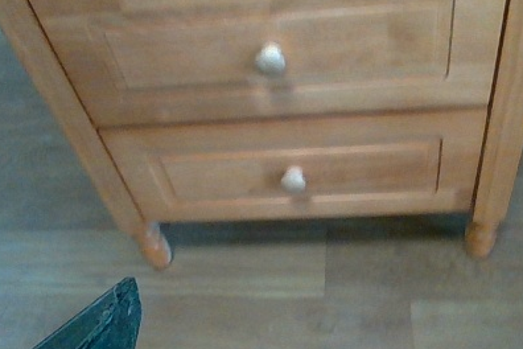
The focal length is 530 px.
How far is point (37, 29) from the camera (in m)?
0.428
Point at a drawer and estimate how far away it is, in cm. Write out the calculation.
Location: (371, 31)
Edge pixels: (59, 55), (501, 23)
Span in the image = √((501 - 59)² + (55 - 23)²) = 443 px
Actual span ≈ 36.4 cm
Depth = focal length × actual span / span in the image = 530 × 36.4 / 443 = 43.5 cm
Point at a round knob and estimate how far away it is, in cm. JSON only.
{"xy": [268, 60], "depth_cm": 42.9}
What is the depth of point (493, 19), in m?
0.405
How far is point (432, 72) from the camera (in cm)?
44.2
